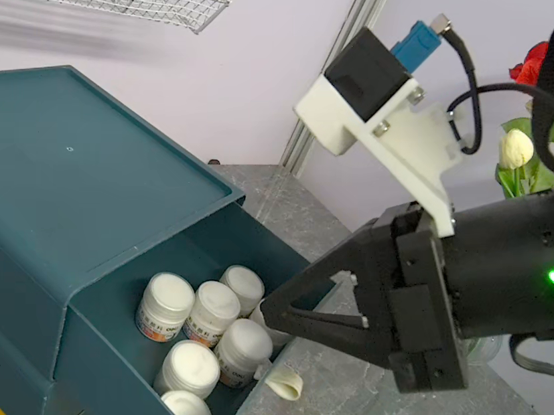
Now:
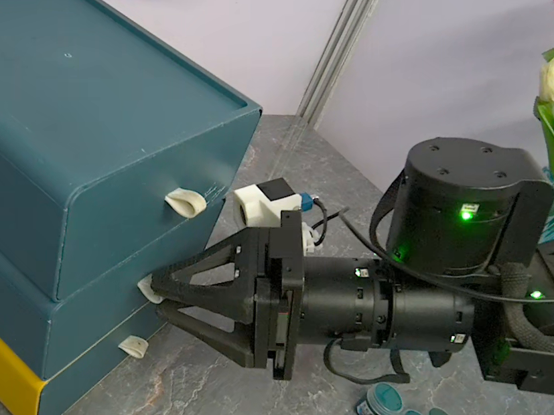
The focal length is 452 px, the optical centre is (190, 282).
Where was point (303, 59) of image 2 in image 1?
[285, 113]
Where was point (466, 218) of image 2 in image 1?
hidden
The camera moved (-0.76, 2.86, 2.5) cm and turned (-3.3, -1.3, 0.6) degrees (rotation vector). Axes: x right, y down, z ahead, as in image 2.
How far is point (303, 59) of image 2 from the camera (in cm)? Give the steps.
Match in image 1: (285, 113)
Lens distortion: small, but non-square pixels can throw off triangulation
Depth: about 90.5 cm
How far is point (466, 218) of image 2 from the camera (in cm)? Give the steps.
Match in image 1: hidden, so can't triangulate
Depth: about 24.0 cm
